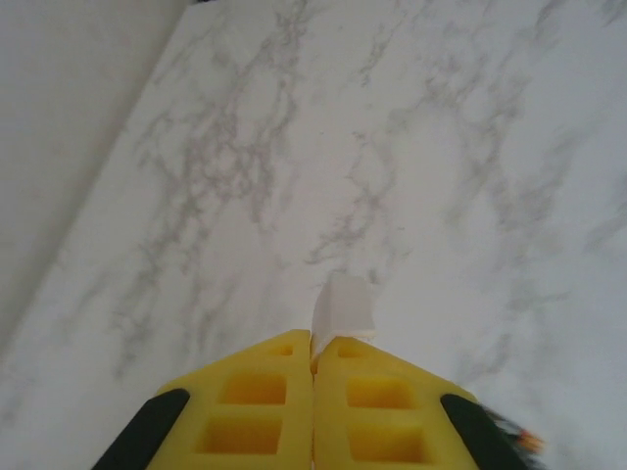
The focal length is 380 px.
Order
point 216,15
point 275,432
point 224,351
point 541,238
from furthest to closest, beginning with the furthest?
point 216,15
point 224,351
point 541,238
point 275,432

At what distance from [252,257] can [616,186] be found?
30.5 centimetres

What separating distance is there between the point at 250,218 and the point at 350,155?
0.119 meters

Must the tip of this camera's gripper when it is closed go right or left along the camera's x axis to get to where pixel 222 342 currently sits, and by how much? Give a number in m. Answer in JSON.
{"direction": "left", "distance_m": 0.081}

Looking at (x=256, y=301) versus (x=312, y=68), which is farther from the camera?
(x=312, y=68)

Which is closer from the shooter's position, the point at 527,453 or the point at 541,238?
the point at 527,453

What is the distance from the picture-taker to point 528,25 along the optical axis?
37.9cm

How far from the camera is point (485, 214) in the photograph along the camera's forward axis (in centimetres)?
31.2

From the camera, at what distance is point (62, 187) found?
482 mm

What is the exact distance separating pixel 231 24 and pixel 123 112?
202 mm

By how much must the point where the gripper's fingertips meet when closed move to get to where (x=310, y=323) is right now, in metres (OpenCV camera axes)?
(-0.003, 0.046, 0.227)

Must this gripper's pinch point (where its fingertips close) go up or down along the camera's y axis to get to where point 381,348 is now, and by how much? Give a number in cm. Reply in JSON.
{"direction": "down", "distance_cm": 5.8}

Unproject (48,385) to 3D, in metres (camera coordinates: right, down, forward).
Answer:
(-0.269, 0.155, 0.386)

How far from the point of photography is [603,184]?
0.954 feet

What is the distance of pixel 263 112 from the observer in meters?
0.454

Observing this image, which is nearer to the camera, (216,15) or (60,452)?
(60,452)

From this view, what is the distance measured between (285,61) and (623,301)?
0.423 meters

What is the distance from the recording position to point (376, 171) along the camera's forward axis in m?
0.365

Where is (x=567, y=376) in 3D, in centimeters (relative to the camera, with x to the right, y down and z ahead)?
(16.7, 9.3, 24.8)

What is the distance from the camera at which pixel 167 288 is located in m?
0.389

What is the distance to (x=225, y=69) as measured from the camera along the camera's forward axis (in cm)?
51.6

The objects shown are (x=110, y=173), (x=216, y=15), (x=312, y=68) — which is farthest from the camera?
(x=216, y=15)

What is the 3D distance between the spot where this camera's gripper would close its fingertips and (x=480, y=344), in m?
0.219

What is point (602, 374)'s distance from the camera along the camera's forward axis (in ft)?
0.794

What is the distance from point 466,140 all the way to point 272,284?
0.721ft

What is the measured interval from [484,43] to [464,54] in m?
0.022

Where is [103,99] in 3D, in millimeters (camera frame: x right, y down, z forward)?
(-287, -184, 522)
